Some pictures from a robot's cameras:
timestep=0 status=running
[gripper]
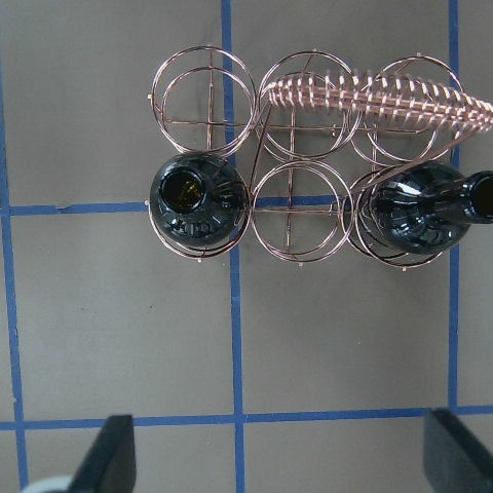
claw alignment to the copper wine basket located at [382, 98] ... 43 millimetres right, then 114 millimetres up.
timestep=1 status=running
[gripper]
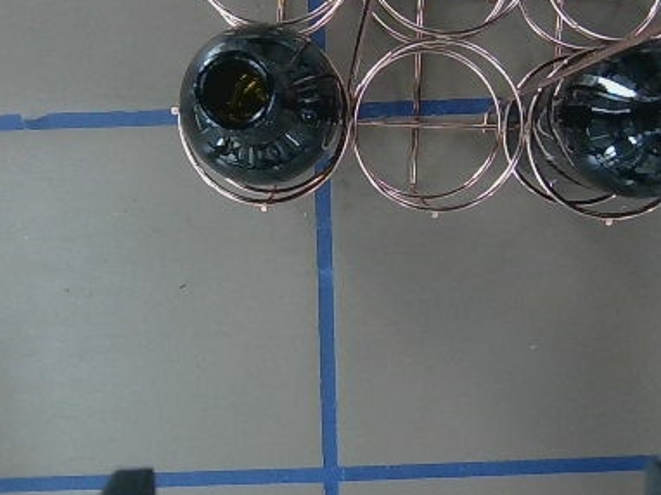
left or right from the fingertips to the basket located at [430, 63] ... Right.
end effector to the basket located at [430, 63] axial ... 357 millimetres.
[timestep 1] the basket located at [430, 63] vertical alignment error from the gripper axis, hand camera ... 103 millimetres up.
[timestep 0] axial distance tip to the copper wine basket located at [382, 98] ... 34 millimetres.
